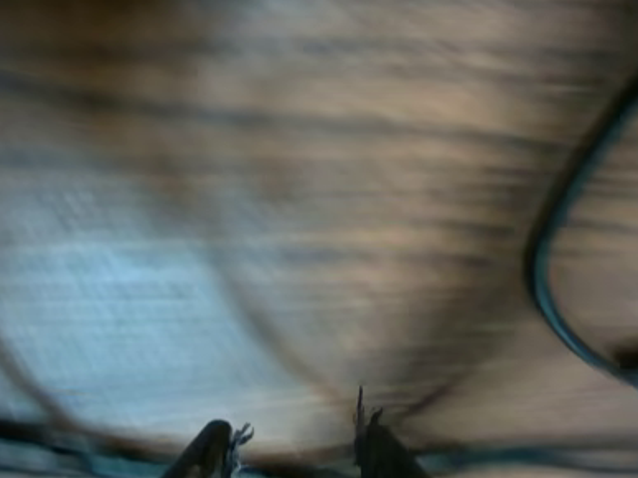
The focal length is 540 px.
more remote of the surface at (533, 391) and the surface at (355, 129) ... the surface at (533, 391)
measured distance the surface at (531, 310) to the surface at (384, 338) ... 47 mm
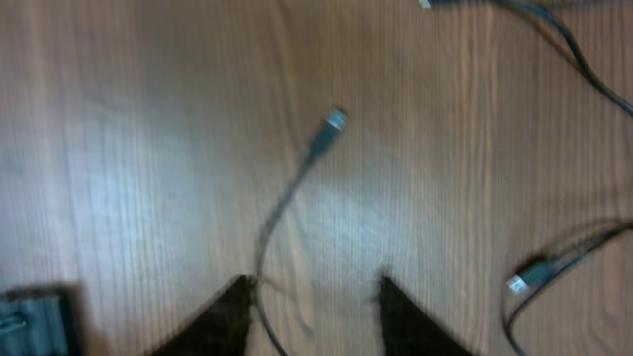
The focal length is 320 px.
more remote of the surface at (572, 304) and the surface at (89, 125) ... the surface at (572, 304)
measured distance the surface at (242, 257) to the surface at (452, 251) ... 185 mm
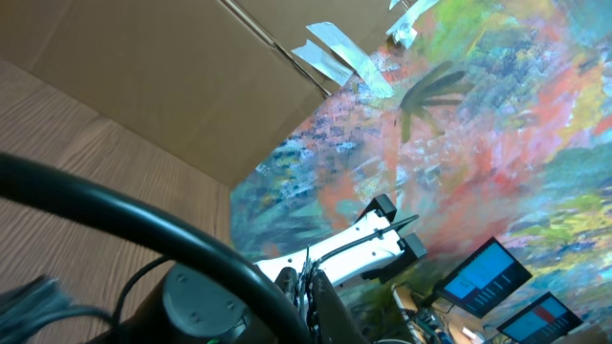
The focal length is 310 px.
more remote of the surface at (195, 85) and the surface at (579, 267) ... the surface at (579, 267)
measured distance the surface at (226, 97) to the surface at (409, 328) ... 1197 mm
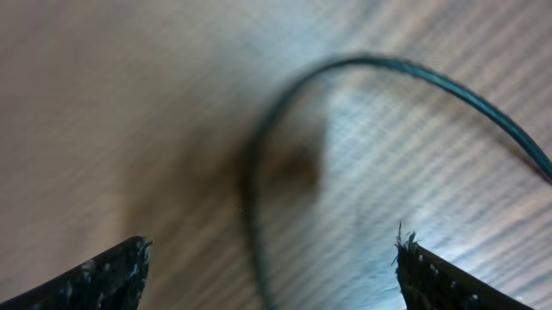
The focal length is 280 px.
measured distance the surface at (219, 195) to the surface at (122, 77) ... 76 mm
